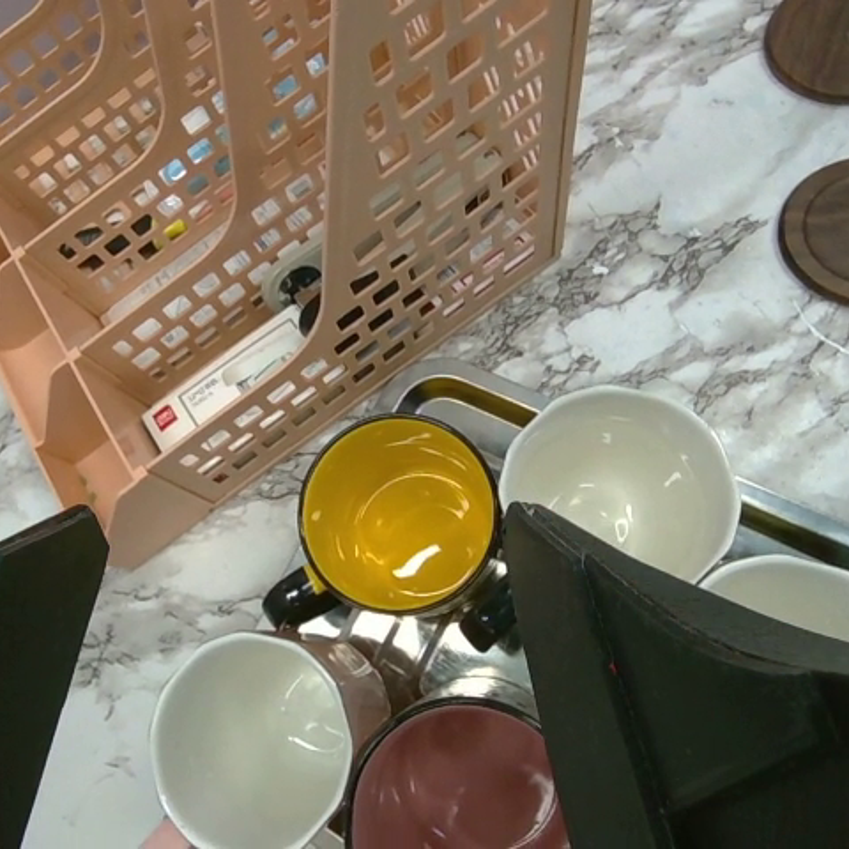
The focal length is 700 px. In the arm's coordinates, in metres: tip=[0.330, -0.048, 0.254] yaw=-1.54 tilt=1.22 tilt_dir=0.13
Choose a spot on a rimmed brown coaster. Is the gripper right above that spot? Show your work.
Rimmed brown coaster: at (837, 216)
Where the gripper would land: (411, 598)
Gap right in the picture ≈ 0.231 m
Gap up in the picture ≈ 0.199 m
Picture right, in the arm's axes = (cos(yaw), sin(yaw)) = (cos(-1.54), sin(-1.54)) = (0.031, -1.000)
Picture up, in the arm's axes = (-sin(yaw), cos(yaw)) = (1.000, 0.031)
Move = gap right × picture right + gap up × picture up = 0.231 × (0.031, -1.000) + 0.199 × (1.000, 0.031) = (0.206, -0.225) m
Goal = tip + move = (0.330, -0.048) + (0.206, -0.225) = (0.536, -0.273) m
Length of the move = √(0.206² + (-0.225)²) = 0.305 m
Lined up (within 0.02 m)? 0.305 ≥ 0.02, so no
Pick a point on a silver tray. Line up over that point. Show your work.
Silver tray: at (418, 653)
Where the gripper would land: (411, 598)
Gap right in the picture ≈ -0.007 m
Gap up in the picture ≈ -0.021 m
Picture right, in the arm's axes = (cos(yaw), sin(yaw)) = (cos(-1.54), sin(-1.54)) = (0.031, -1.000)
Picture up, in the arm's axes = (-sin(yaw), cos(yaw)) = (1.000, 0.031)
Move = gap right × picture right + gap up × picture up = -0.007 × (0.031, -1.000) + (-0.021) × (1.000, 0.031) = (-0.021, 0.006) m
Goal = tip + move = (0.330, -0.048) + (-0.021, 0.006) = (0.309, -0.042) m
Length of the move = √((-0.021)² + 0.006²) = 0.022 m
Lined up already (within 0.02 m)? 0.022 ≥ 0.02, so no
